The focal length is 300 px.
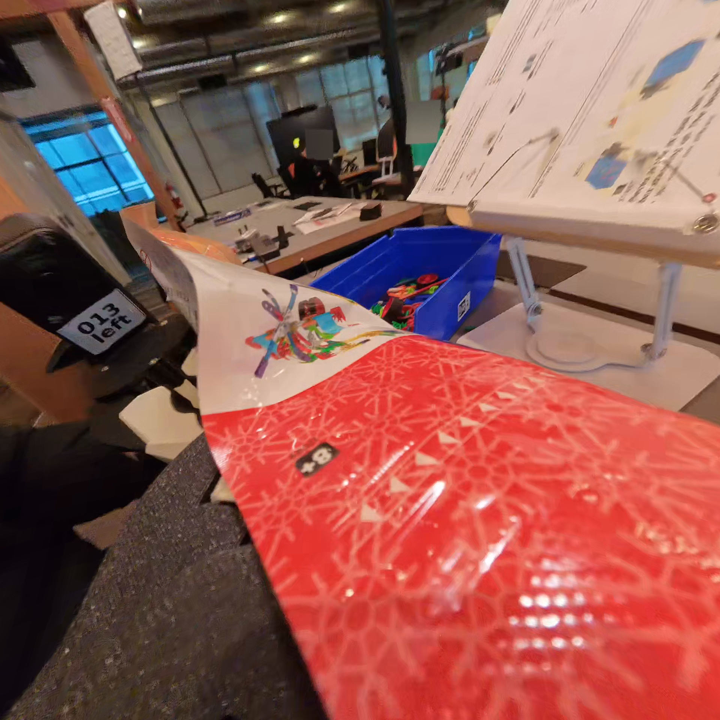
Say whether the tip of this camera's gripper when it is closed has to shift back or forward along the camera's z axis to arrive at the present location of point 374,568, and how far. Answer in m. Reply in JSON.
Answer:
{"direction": "back", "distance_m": 0.106}

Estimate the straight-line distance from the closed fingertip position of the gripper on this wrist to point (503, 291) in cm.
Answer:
45.0

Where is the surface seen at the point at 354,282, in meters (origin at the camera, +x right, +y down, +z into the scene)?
(-0.010, -0.139, 0.538)

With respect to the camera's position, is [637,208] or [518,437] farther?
[637,208]

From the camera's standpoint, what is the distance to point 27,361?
0.573 meters

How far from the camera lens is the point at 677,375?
301mm

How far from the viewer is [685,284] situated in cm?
41.4

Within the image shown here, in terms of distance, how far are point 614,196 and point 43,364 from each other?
0.894 meters

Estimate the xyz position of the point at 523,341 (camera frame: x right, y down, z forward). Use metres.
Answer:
(0.215, -0.024, 0.396)

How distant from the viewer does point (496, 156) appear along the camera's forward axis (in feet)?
1.110

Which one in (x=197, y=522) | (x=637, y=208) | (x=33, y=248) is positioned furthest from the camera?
(x=637, y=208)

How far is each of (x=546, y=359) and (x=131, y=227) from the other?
1.292 feet

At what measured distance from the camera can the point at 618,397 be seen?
6.1cm

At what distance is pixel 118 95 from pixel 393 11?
5.581 m

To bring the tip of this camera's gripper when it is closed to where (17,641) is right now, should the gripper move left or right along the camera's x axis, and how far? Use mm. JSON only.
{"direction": "left", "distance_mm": 255}

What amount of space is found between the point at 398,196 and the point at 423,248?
2842 millimetres

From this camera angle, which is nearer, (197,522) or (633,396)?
(197,522)

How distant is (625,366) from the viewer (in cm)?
32.4

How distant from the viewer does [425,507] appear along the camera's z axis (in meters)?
0.051

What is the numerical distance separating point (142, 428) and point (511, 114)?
45.4 centimetres

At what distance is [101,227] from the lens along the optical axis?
4.811 m

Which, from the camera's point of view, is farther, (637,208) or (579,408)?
(637,208)

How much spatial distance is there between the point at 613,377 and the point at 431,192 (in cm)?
31.5

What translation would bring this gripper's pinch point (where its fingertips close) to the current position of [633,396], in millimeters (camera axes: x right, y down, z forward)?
(266, 51, 142)

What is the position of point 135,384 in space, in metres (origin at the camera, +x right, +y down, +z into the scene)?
(-0.129, 0.014, 0.173)

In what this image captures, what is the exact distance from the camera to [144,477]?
325 millimetres

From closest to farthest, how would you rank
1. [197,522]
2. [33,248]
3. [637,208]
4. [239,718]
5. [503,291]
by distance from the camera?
[239,718] → [197,522] → [33,248] → [637,208] → [503,291]
